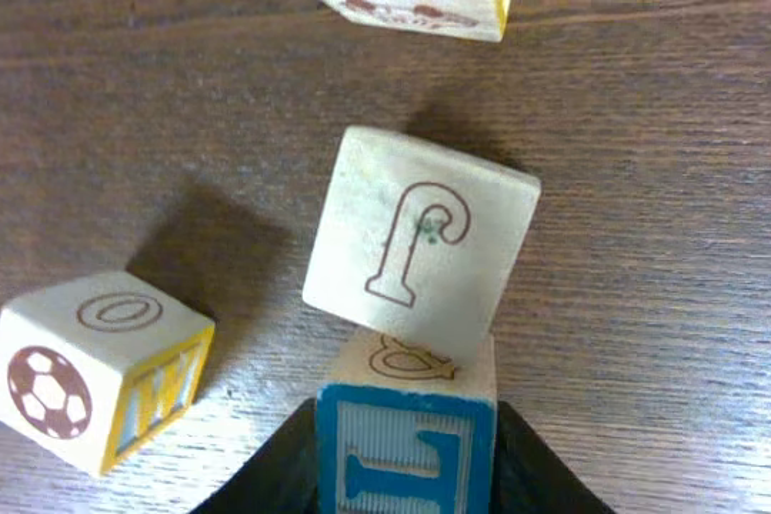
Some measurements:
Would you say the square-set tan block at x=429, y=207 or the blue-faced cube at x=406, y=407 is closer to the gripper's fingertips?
The blue-faced cube
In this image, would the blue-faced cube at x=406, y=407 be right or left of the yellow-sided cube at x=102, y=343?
Right
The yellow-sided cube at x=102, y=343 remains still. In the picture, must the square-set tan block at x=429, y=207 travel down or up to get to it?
Down
